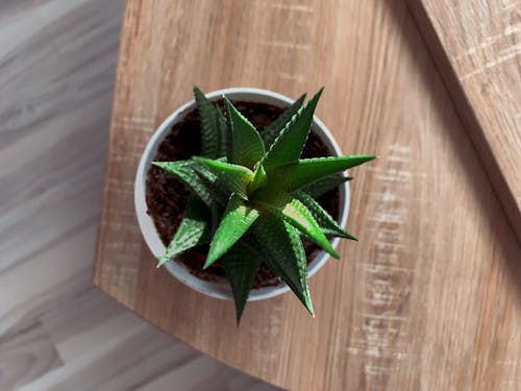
How far is point (x=223, y=5) away from the plant center rosette near (x=256, y=196)? A rough figure will do.
0.14 m
I'd like to know the distance between the green succulent leaf near (x=313, y=170) and the variegated leaf near (x=284, y=254). A rough figure will do.
0.04 m
how far away is the white ceramic pot near (x=149, y=223) from the camera in this shot
A rough figure will do.
0.48 m
The variegated leaf near (x=284, y=254) — depth? A rough figure will do.
0.40 m
Find the real distance, not the image one, between point (x=343, y=138) and the white ceramic pot near (x=149, y=223). A rough figure will do.
0.11 m
Let me know the depth of the green succulent leaf near (x=313, y=170). A rough figure will do.
0.39 m
